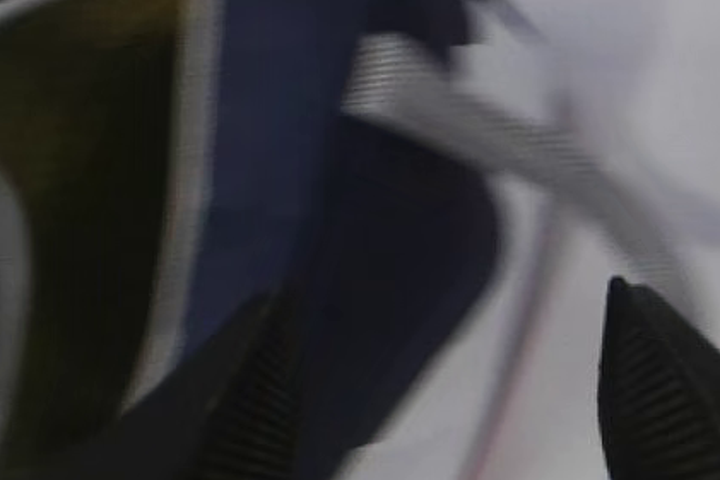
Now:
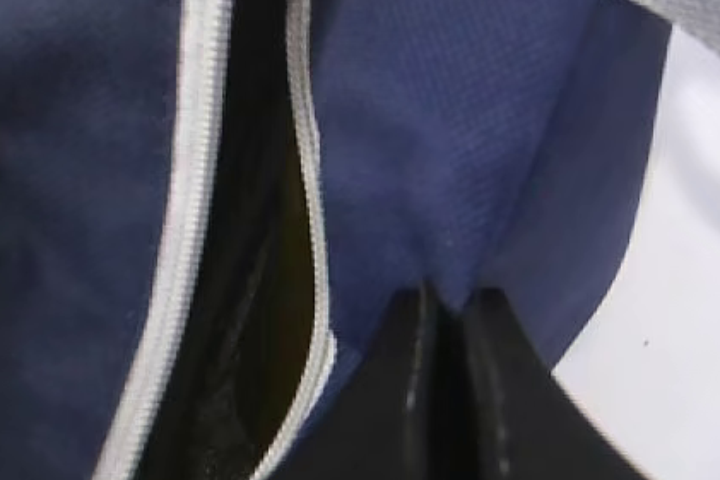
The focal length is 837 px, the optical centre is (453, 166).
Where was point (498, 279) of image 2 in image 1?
moved
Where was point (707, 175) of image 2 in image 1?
out of view
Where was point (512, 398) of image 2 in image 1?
on the gripper
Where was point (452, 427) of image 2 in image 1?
on the gripper
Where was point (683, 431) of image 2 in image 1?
out of view
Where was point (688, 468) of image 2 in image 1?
out of view
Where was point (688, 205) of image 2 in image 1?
out of view
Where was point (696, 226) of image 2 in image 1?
out of view
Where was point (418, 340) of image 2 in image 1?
on the gripper
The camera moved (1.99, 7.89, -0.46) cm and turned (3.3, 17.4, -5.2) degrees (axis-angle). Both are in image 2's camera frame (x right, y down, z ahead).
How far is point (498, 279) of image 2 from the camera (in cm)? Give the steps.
Same point in image 1: it moved, so can't triangulate
Depth ≈ 12.2 cm
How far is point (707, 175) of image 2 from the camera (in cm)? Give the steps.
Same point in image 1: out of view, so can't triangulate
Depth ≈ 33.4 cm
